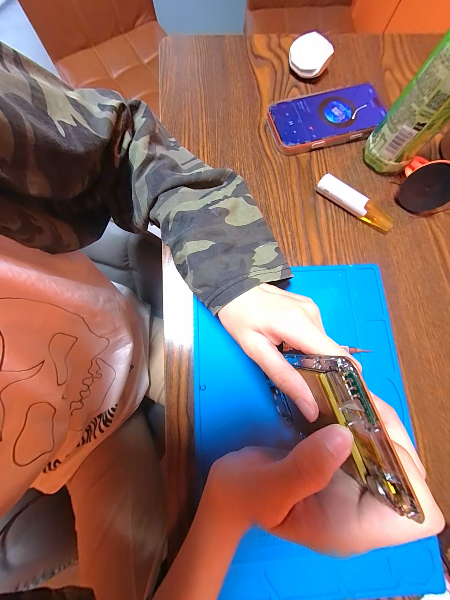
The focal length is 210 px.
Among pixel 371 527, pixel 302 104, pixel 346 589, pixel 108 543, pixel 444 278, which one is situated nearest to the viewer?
pixel 371 527

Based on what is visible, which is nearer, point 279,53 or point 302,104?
point 302,104

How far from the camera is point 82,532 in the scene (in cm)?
35.4

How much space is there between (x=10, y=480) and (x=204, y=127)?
465mm

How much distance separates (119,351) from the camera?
333 millimetres

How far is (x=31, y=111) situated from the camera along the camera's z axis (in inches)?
5.75

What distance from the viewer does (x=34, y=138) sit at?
142 mm

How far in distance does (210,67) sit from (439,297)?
1.509 feet

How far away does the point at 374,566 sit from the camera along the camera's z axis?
0.20 meters

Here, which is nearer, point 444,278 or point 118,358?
point 444,278

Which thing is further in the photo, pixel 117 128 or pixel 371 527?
pixel 117 128

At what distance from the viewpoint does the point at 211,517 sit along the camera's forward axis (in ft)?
0.48

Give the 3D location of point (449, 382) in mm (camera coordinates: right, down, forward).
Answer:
(255, 93, 238)

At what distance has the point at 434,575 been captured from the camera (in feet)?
0.65

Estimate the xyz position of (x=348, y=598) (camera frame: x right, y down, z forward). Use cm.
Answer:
(11.4, 27.5, 19.4)

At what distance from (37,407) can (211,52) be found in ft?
1.81

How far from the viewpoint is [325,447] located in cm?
10.4

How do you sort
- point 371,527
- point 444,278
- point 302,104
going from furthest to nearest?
1. point 302,104
2. point 444,278
3. point 371,527

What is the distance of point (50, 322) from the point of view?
0.22 meters

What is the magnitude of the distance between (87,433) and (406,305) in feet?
1.72

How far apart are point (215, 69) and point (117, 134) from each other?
250 millimetres

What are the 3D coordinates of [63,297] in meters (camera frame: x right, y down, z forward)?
(-0.149, -0.002, 0.194)

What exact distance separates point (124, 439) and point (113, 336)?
0.27 meters
